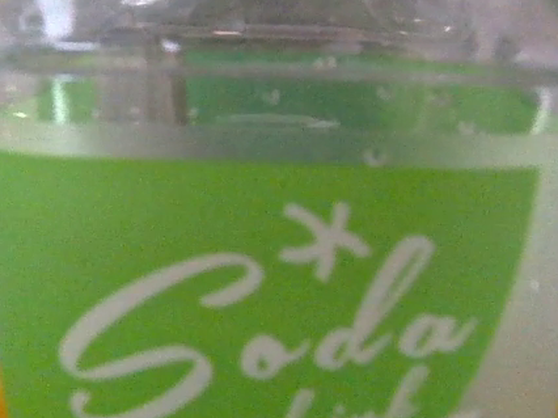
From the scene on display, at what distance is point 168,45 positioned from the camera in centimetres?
8.2

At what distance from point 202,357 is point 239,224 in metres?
0.01

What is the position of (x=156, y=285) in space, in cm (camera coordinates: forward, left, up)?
(4.6, 1.1, -0.7)

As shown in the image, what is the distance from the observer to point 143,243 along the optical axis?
4.5 centimetres

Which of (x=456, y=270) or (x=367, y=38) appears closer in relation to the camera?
(x=456, y=270)

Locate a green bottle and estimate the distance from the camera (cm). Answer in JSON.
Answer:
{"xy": [270, 287], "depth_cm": 4.7}

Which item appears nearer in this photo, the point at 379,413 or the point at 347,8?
the point at 379,413

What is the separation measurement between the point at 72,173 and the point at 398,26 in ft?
0.20

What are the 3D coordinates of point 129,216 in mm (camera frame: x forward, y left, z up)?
(45, 13, -1)

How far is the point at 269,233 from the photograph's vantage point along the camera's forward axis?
4.6cm

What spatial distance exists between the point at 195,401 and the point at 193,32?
0.190ft

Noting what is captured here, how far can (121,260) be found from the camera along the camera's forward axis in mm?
46

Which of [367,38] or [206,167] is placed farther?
[367,38]

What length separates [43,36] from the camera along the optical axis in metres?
0.08

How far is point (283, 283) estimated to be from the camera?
0.05m

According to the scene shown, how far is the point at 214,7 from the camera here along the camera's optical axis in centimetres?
8.1

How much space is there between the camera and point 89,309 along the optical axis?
47 millimetres
